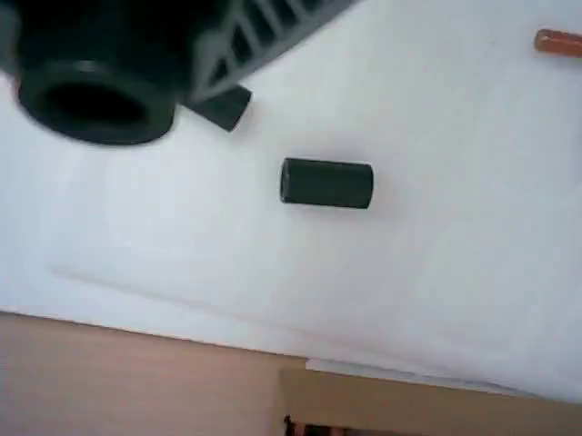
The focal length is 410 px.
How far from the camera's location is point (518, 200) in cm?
5.0

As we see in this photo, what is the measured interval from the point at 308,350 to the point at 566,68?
1.77 inches

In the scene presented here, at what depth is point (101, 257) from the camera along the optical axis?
45mm

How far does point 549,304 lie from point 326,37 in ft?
0.136

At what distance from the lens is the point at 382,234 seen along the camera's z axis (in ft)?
0.160

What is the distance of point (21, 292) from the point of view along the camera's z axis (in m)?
0.044

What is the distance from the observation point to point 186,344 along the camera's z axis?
0.046 meters

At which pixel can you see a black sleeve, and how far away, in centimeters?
(326,183), 4.4 centimeters

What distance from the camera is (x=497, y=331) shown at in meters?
0.049

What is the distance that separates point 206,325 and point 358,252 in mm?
19

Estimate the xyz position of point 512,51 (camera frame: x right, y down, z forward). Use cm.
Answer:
(2.5, -1.9, 4.8)

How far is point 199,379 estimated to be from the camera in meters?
0.045

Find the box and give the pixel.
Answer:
[427, 403]

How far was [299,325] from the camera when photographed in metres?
0.048

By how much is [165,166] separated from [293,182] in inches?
0.57

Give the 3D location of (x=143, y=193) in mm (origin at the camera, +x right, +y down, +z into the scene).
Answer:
(-18, -3, 46)
